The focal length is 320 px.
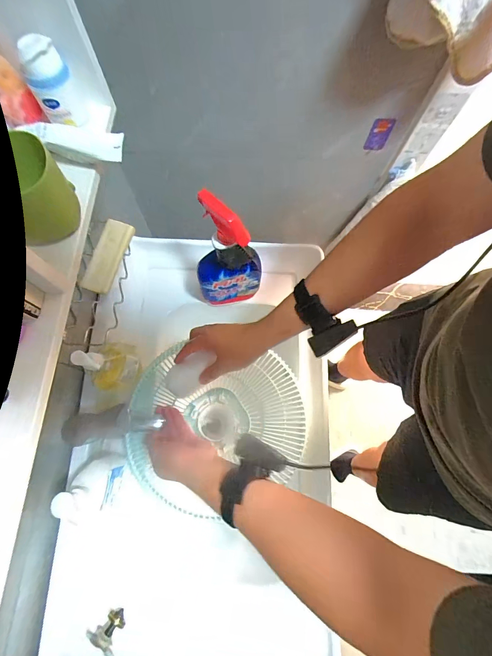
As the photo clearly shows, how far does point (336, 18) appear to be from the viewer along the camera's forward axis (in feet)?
2.047

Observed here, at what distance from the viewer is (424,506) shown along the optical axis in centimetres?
61.2

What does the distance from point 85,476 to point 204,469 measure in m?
0.214

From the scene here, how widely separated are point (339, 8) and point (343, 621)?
3.037 feet

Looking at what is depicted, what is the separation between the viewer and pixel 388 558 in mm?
293

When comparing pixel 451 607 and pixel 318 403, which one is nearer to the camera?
pixel 451 607

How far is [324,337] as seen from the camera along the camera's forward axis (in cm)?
44.3

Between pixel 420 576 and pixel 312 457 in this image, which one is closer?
pixel 420 576

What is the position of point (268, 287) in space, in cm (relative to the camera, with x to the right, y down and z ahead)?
(5.3, -9.5, 73.9)

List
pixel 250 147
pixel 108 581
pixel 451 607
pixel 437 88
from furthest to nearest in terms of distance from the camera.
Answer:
pixel 250 147 → pixel 108 581 → pixel 437 88 → pixel 451 607

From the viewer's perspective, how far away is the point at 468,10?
0.365 m

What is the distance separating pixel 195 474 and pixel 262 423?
17.8cm

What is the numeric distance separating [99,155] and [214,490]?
1.424 feet

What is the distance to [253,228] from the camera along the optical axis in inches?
38.45

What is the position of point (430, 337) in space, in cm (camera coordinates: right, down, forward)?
(29.5, 1.5, 50.7)

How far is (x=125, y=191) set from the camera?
2.644 ft

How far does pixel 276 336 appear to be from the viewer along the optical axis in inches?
18.04

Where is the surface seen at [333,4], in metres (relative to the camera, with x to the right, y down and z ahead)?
(0.160, -0.591, 0.579)

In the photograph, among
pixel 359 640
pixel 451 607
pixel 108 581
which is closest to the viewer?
pixel 451 607

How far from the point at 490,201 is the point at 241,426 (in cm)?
48.1

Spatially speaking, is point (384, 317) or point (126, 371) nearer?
point (126, 371)

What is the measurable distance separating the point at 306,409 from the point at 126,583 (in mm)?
457

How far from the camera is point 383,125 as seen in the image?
614 mm
